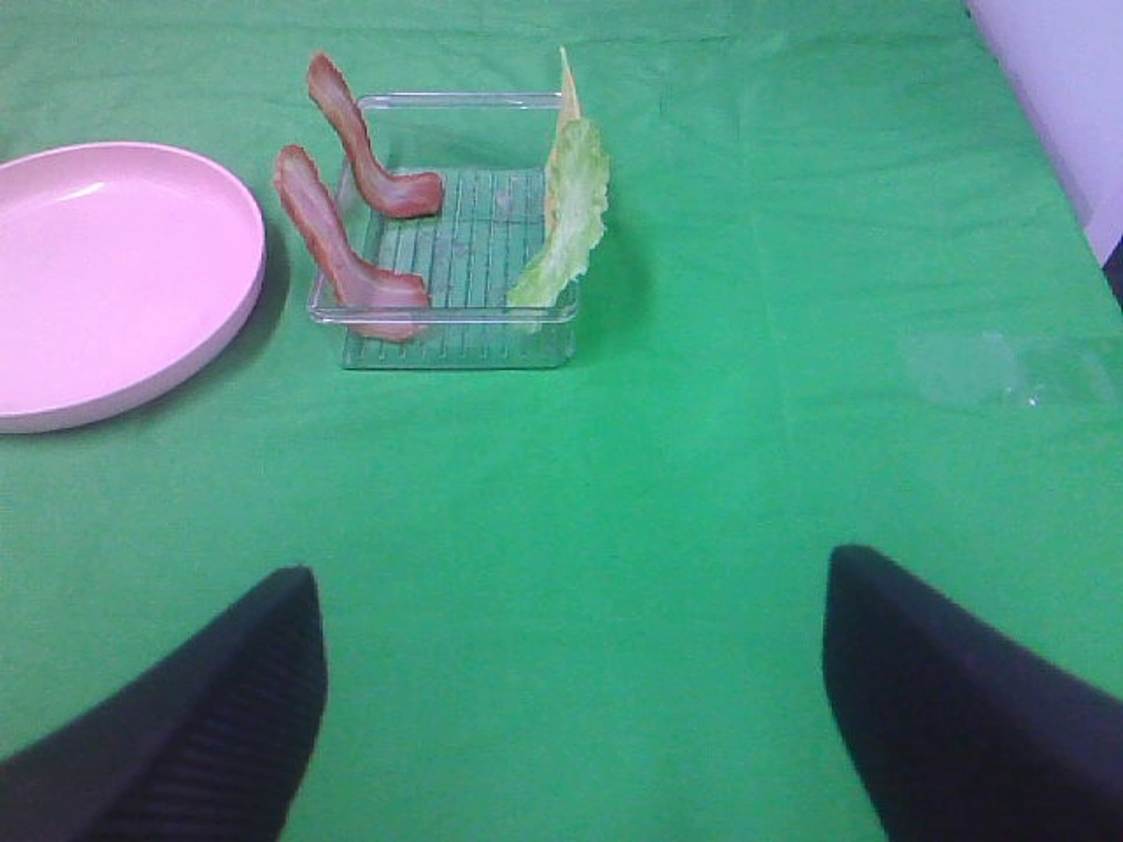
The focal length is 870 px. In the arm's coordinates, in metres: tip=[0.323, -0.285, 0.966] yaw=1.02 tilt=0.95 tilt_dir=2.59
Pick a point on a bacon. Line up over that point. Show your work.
Bacon: at (414, 193)
Where the gripper would land: below the picture
Error right in the picture ≈ -0.081 m
Error up in the picture ≈ 0.353 m
Picture right, in the arm's axes = (cos(yaw), sin(yaw)) = (cos(1.02), sin(1.02)) = (0.523, 0.852)
Picture up, in the arm's axes = (-sin(yaw), cos(yaw)) = (-0.852, 0.523)
Move = error right × picture right + error up × picture up = -0.081 × (0.523, 0.852) + 0.353 × (-0.852, 0.523) = (-0.343, 0.116) m
New position = tip + move = (0.323, -0.285) + (-0.343, 0.116) = (-0.020, -0.169) m
Length of the move = √((-0.343)² + 0.116²) = 0.362 m
Lined up already (within 0.02 m)? 0.362 ≥ 0.02, so no
